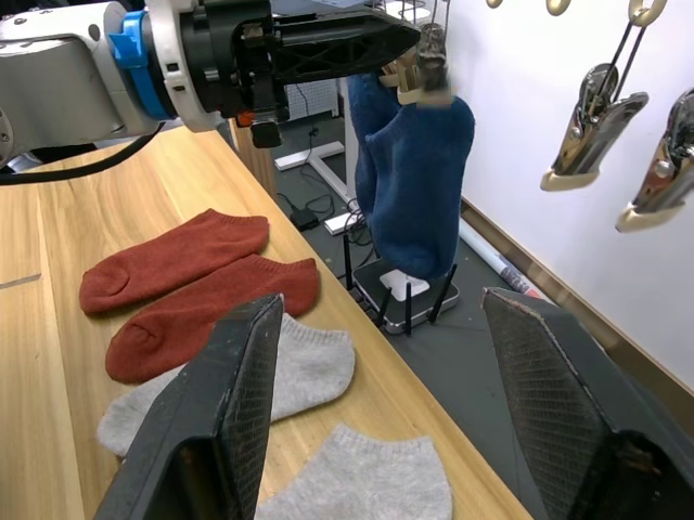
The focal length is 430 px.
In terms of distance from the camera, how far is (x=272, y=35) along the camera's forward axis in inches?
7.52

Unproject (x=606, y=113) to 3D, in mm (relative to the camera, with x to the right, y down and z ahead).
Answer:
(121, -67, 192)

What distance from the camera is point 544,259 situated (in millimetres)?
1161

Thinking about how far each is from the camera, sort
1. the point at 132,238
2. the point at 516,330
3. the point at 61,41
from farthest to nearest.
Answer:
the point at 132,238
the point at 61,41
the point at 516,330

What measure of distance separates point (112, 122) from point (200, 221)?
10.83 inches

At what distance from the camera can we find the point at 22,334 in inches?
15.14

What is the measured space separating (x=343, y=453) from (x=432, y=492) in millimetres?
63

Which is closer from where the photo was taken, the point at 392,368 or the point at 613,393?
the point at 613,393

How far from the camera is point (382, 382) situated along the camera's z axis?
13.20 inches

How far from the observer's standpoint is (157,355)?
1.166 ft

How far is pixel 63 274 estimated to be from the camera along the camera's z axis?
43.8 cm

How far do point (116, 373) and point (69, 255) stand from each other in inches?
7.37

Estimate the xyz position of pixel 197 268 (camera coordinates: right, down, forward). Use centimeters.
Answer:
(-15.1, 1.0, 43.1)

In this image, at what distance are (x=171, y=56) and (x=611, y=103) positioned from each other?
0.660 ft

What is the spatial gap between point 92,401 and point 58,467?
5.0 centimetres

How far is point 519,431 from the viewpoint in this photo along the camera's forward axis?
8.5 centimetres

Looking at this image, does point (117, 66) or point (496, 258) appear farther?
point (496, 258)

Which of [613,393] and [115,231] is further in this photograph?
[115,231]

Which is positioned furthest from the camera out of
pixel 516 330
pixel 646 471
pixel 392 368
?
pixel 392 368

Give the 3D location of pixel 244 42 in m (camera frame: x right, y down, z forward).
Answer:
(-0.046, -0.098, 0.191)

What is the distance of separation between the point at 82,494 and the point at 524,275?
114.7cm

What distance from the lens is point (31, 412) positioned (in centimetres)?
32.8

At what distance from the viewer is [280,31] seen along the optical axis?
0.635ft
